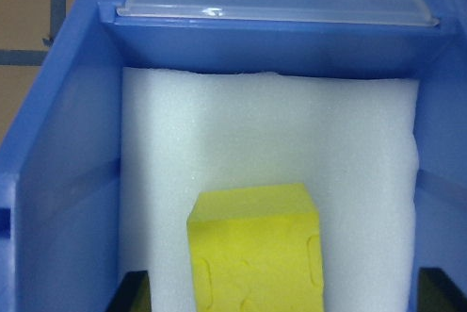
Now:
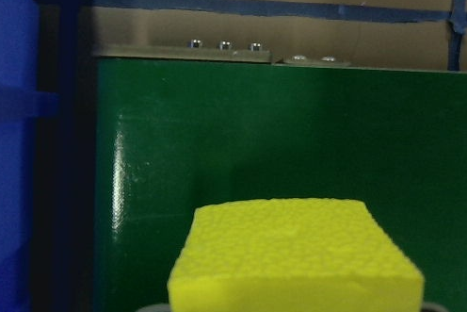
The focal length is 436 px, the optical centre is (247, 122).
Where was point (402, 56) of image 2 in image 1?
out of view
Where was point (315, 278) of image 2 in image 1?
moved
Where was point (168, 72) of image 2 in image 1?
out of view
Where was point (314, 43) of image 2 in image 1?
out of view
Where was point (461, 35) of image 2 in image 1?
out of view
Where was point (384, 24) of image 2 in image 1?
out of view
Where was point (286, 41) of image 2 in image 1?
out of view
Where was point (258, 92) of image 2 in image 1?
out of view
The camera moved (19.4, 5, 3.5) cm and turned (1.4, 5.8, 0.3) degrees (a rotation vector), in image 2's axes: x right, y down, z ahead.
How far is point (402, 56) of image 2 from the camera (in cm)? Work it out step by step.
Same point in image 1: out of view, so can't triangulate
Estimated depth ≈ 28.0 cm
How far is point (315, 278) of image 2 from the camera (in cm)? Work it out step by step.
Same point in image 1: it moved, so can't triangulate
Estimated depth ≈ 10.6 cm
